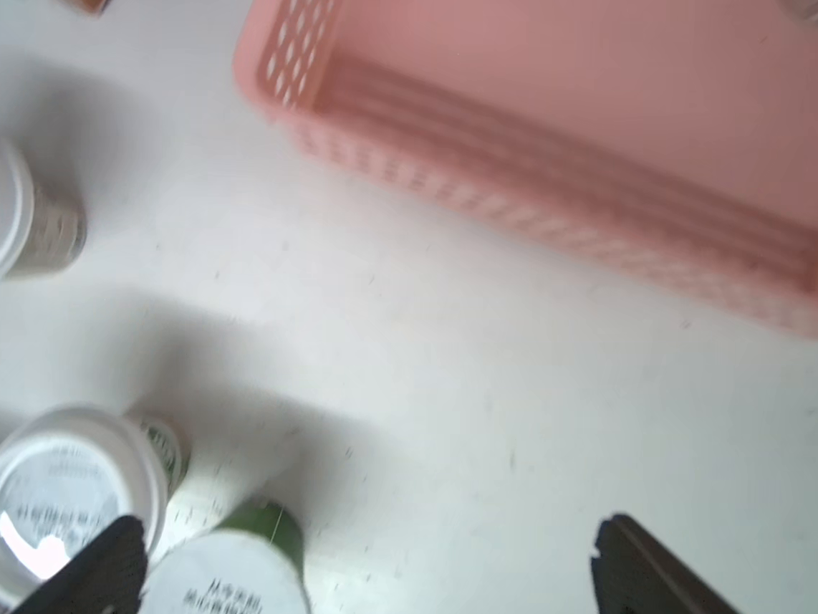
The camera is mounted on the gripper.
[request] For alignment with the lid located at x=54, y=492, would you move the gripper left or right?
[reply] Left.
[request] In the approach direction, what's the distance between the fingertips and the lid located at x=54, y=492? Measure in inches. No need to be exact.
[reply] 3 inches.
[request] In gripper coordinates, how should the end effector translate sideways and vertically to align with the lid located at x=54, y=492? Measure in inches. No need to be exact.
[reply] Left: 5 inches / down: 3 inches.
